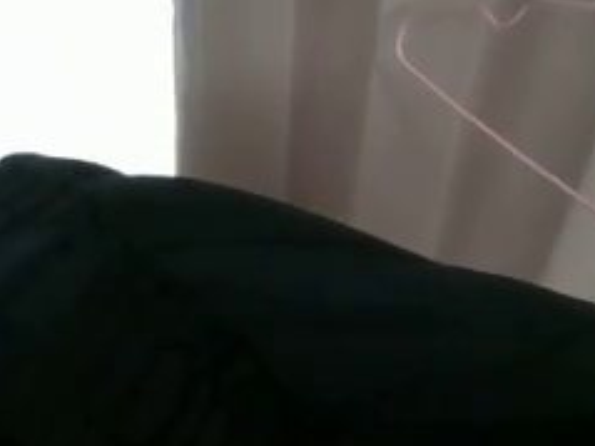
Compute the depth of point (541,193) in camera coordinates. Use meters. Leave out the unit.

0.777

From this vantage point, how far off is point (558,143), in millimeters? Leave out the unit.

740

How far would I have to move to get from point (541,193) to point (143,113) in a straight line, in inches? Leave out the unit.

15.5

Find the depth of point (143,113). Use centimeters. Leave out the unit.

80.4

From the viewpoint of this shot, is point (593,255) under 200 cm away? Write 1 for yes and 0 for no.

1

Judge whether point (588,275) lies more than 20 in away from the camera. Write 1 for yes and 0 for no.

1

